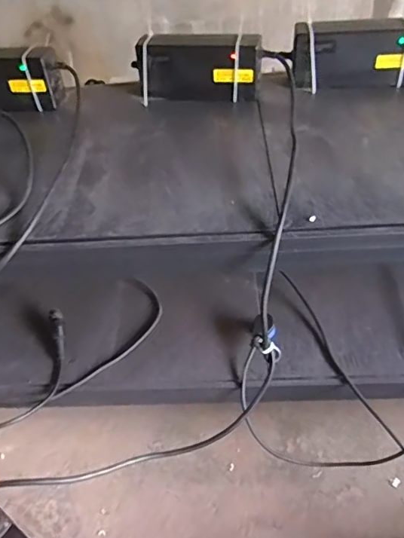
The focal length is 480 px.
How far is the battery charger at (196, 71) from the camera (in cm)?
69.6
